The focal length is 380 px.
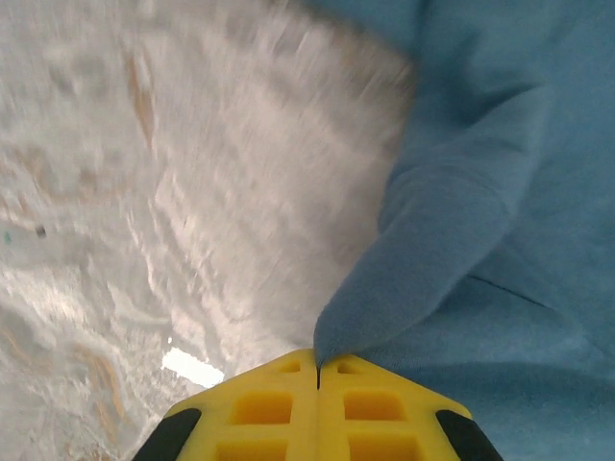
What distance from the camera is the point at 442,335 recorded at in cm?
18.2

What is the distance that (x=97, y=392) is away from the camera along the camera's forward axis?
0.202 meters

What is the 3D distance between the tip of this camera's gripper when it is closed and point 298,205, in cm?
12.1

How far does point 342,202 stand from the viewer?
0.204 metres

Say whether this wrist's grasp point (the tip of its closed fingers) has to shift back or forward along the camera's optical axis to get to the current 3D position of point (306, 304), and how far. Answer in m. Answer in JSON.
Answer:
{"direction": "forward", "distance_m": 0.111}

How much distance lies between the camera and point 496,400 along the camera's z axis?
18.0cm

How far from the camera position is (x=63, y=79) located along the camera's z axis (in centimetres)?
19.9

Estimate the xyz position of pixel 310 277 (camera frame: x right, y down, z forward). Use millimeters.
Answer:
(-1, 25, 204)

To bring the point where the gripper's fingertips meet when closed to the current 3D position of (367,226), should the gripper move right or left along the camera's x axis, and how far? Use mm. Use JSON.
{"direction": "right", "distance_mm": 29}

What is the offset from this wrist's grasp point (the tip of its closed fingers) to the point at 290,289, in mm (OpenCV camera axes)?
(-13, -3, 111)

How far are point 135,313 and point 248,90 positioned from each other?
13.4 centimetres

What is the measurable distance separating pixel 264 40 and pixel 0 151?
15.3 centimetres

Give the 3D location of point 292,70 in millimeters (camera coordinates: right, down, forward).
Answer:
(-11, -86, 201)

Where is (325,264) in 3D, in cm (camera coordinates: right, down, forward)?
(0.7, 1.8, 20.4)

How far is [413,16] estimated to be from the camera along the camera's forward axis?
0.641ft

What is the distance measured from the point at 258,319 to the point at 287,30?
15.6cm

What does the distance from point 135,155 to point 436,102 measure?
161 millimetres

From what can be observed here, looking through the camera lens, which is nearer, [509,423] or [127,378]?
[509,423]

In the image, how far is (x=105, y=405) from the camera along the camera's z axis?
0.203m

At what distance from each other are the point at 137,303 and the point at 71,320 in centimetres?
3.7

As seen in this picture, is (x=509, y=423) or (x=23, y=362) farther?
(x=23, y=362)

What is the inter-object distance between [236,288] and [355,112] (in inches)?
4.49

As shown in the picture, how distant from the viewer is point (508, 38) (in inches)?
7.14

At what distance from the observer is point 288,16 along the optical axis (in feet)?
0.659
